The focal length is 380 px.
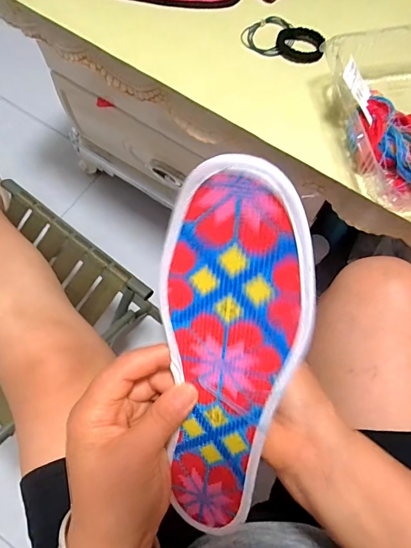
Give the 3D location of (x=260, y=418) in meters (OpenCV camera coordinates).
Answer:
(0.034, 0.089, 0.232)

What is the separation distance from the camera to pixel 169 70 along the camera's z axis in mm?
503

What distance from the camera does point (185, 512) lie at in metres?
0.27

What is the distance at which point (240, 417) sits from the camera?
0.775 feet

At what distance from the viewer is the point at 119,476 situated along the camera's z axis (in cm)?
21.7

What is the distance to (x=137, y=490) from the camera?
217mm

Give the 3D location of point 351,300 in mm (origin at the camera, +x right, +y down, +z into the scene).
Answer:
(161, 30, 417)

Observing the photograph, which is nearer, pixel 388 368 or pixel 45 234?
pixel 388 368

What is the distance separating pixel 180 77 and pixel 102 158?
1.400 feet

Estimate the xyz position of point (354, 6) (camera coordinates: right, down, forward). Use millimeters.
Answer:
(203, -365, 516)

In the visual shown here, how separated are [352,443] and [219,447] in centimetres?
9.0

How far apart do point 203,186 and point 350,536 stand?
0.25 metres

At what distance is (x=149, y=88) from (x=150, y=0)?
0.12m

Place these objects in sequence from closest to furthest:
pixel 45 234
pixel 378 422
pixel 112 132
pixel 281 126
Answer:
1. pixel 378 422
2. pixel 281 126
3. pixel 45 234
4. pixel 112 132

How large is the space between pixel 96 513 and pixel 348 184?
0.40 meters

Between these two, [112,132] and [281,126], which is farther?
[112,132]

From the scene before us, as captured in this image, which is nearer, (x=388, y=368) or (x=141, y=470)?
(x=141, y=470)

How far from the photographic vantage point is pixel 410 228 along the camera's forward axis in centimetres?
42.5

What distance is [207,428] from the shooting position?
24.8 centimetres

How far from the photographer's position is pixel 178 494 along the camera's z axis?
0.897 feet

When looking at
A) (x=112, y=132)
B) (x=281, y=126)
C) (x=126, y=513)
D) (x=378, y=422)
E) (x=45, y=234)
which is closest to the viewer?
(x=126, y=513)

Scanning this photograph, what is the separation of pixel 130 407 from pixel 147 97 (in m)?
0.43

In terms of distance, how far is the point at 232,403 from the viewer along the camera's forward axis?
0.771 feet
